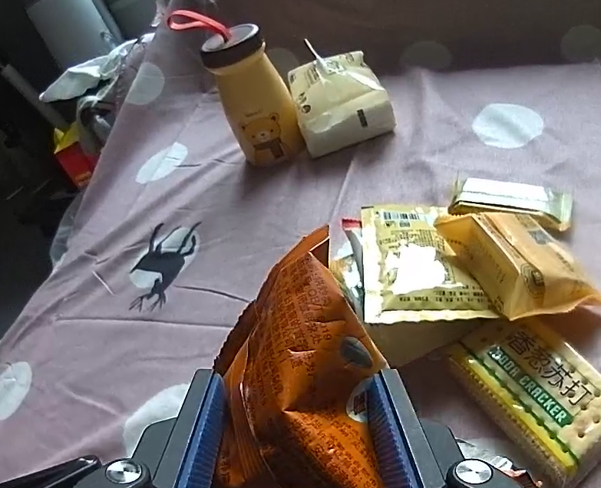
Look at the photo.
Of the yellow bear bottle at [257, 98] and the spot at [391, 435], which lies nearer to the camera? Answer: spot at [391, 435]
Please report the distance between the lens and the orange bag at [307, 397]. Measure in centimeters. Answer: 10.4
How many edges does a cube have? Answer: Twelve edges
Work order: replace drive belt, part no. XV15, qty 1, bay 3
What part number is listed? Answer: The part number listed is XV15.
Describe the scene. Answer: A gripper with two blue-padded fingers holds a packaged item above a surface covered in pinkish-grey cloth. Several snack packets lie on the right, and a bottle stands beside a pale package toward the back. Some clutter is visible in the dark area at the left.
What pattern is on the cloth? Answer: The cloth has pale round spots and a dark deer-like figure.
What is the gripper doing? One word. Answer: Grasping
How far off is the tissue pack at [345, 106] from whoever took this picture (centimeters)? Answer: 42.8
